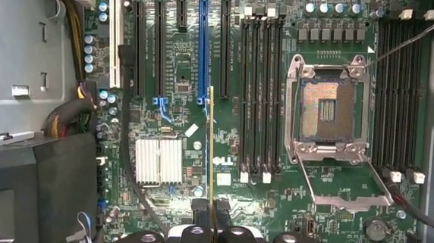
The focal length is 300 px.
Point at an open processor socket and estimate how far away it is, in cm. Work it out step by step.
Location: (326, 104)
Endpoints: (319, 64), (345, 208)
Size in pixels = sqrt((345 - 319)**2 + (208 - 64)**2) = 146 px
Real size ~ 12.8 cm
Depth = focal length * real size / size in pixels = 300 * 12.8 / 146 = 26.3 cm
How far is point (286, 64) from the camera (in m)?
0.279
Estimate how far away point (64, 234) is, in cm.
21.3
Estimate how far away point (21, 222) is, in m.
0.174
